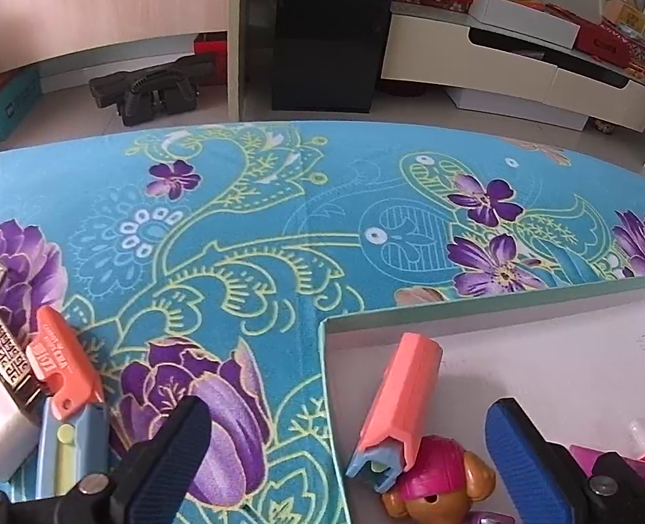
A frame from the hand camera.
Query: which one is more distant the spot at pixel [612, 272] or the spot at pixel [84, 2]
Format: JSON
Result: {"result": "spot at pixel [84, 2]"}
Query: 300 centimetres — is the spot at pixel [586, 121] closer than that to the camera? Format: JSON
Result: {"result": true}
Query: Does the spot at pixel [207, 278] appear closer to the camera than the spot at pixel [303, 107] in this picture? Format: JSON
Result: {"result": true}
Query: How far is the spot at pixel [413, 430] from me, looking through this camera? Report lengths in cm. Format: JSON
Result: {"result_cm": 15.0}
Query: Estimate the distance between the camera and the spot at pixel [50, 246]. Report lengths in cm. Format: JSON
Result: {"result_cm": 24.9}
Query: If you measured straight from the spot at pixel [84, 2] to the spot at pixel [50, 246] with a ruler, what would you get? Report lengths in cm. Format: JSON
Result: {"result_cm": 126.0}
